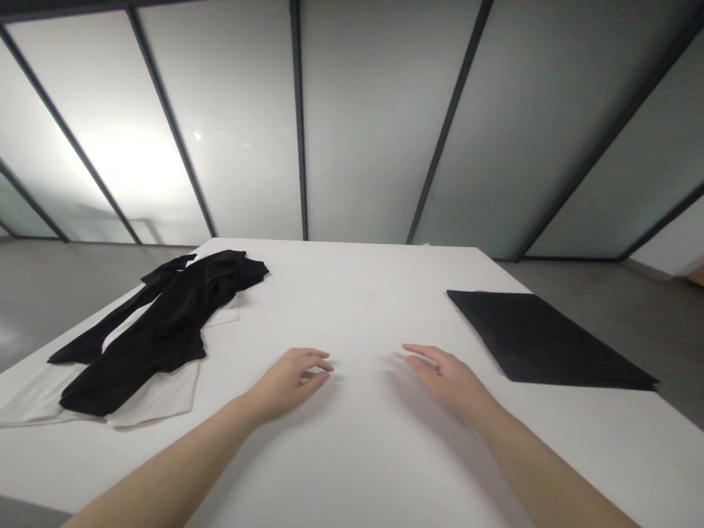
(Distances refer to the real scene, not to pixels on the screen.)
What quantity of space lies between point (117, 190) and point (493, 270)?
10.379 ft

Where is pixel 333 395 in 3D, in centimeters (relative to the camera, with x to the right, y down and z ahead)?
(-3.5, 30.7, 39.8)

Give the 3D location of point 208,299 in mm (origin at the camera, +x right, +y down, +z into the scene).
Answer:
(-373, 124, 531)

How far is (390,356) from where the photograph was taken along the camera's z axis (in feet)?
1.645

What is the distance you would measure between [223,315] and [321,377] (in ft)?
1.122

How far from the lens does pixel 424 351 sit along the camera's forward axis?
43.7 cm

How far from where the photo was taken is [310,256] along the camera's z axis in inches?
37.06

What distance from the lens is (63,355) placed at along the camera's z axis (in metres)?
0.390

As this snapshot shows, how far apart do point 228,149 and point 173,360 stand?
80.37 inches

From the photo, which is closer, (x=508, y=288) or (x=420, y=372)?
(x=420, y=372)

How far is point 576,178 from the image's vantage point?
2180 millimetres

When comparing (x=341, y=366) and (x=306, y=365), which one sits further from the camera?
(x=341, y=366)

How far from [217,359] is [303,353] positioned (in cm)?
19.7

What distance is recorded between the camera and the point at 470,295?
746 mm

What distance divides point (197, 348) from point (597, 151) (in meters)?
2.902

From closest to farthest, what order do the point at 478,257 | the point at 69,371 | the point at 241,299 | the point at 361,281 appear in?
the point at 69,371 → the point at 241,299 → the point at 361,281 → the point at 478,257

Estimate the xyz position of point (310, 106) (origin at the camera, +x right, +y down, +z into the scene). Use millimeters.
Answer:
(-297, -1429, 1541)

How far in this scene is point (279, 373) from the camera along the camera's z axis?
1.151 feet

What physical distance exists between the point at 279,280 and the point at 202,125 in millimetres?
1893

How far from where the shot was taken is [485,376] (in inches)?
18.75

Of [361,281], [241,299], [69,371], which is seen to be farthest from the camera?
[361,281]

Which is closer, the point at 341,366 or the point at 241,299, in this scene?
the point at 341,366

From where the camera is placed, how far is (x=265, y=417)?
1.054 ft
